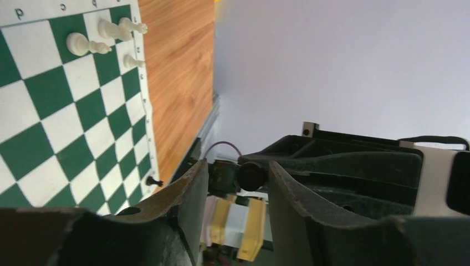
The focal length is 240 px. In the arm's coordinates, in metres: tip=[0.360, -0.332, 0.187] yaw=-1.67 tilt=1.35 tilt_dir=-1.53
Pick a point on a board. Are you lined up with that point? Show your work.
Board: pixel (78, 152)
Going straight down, the gripper lands at: (8, 119)
Offset right in the image ≈ 0.033 m
Offset up in the image ≈ -0.073 m
Image right, in the arm's axes = (cos(yaw), sin(yaw)) = (cos(-1.67), sin(-1.67)) = (-0.099, -0.995)
Image up, in the arm's axes = (-sin(yaw), cos(yaw)) = (0.995, -0.099)
Move = offset right * image right + offset up * image up = 0.033 * (-0.099, -0.995) + (-0.073) * (0.995, -0.099) = (-0.076, -0.026) m
Target = tip + move = (0.360, -0.332) + (-0.076, -0.026) = (0.284, -0.358) m
Length of the move = sqrt((-0.076)^2 + (-0.026)^2) = 0.080 m
Lined up (within 0.02 m)? 0.080 >= 0.02, so no
